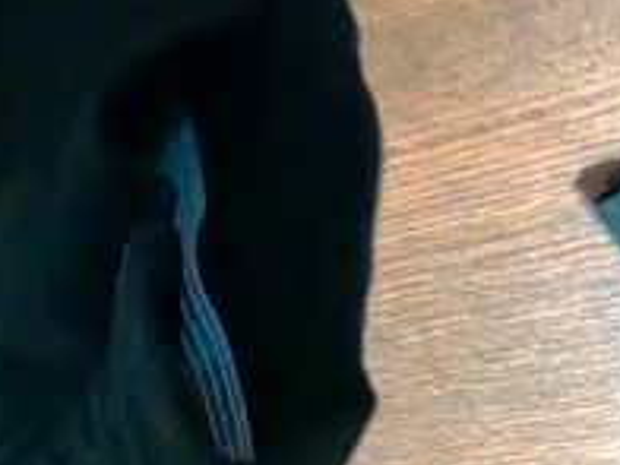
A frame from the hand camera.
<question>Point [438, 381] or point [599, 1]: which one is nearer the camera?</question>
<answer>point [599, 1]</answer>
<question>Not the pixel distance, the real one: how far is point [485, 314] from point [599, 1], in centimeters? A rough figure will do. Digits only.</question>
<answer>8</answer>
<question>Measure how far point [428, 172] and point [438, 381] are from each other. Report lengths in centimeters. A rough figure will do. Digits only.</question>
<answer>6</answer>
